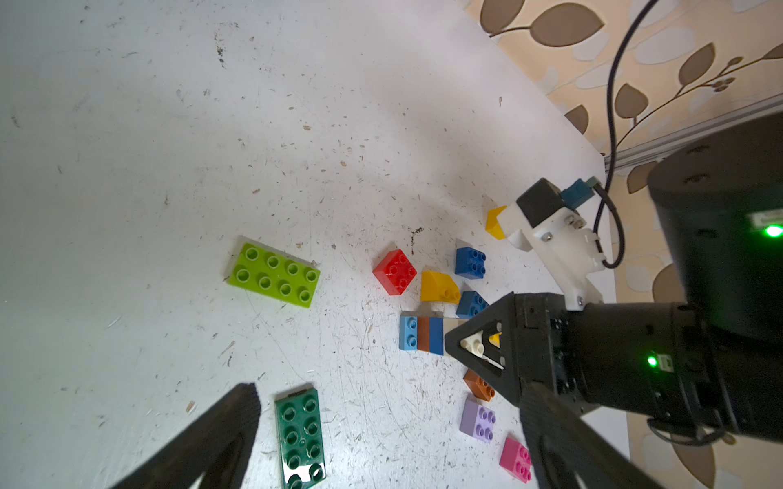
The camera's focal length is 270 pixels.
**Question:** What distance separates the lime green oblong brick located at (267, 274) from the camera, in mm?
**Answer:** Around 212 millimeters.

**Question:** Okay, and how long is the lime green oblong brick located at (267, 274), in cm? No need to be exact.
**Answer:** It measures roughly 6 centimeters.

